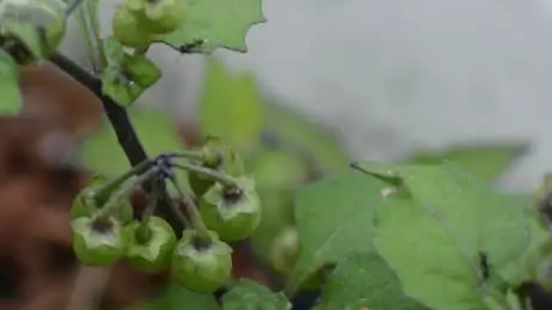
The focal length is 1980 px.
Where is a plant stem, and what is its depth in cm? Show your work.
Position in the image: (109, 109)
Endpoints: (62, 53), (147, 160)
Span in pixels = sqrt((147 - 62)^2 + (160 - 53)^2) = 137 px
Actual span: about 1.4 cm
Distance = focal length * actual span / span in pixels = 1980 * 1.4 / 137 = 20.2 cm
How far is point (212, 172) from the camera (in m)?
0.20
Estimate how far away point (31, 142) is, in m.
0.38
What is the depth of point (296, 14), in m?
0.34
